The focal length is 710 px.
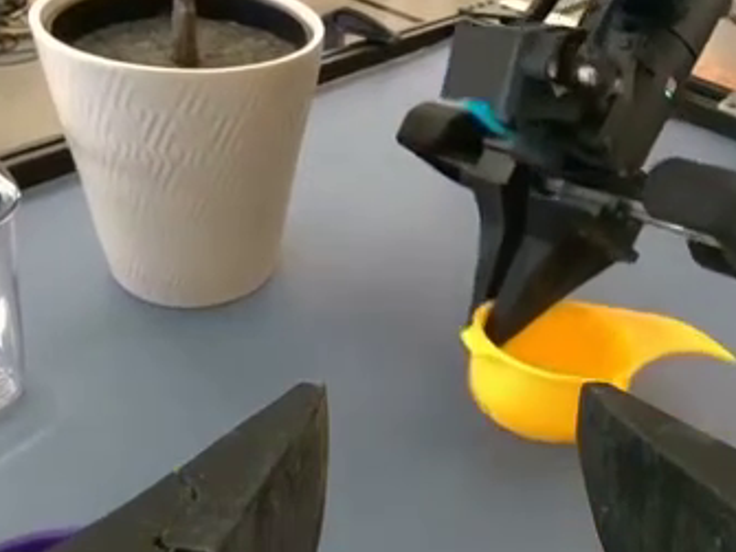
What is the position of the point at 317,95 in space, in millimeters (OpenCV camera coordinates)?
(-42, -152, 606)

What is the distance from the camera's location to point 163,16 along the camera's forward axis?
0.376 metres

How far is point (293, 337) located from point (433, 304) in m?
0.084

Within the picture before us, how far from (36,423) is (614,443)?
0.283 meters

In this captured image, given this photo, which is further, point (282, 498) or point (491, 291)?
point (491, 291)

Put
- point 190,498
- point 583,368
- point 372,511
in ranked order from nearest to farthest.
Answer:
1. point 190,498
2. point 372,511
3. point 583,368

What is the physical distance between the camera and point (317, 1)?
3375 mm

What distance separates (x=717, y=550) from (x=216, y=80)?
0.262 meters

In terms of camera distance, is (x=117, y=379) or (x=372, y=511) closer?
(x=372, y=511)

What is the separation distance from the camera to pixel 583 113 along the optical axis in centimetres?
28.6

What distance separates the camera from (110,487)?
0.288 m

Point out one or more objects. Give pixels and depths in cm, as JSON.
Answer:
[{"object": "white plant pot", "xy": [176, 128], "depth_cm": 30.0}]

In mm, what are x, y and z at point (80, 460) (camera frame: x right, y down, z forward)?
(-119, 76, 296)

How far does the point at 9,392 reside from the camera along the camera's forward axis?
0.317 m

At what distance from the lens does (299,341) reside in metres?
0.367

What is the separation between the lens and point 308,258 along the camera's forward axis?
423 millimetres

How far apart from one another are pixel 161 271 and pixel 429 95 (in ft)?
1.144

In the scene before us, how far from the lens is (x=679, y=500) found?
7.4 centimetres
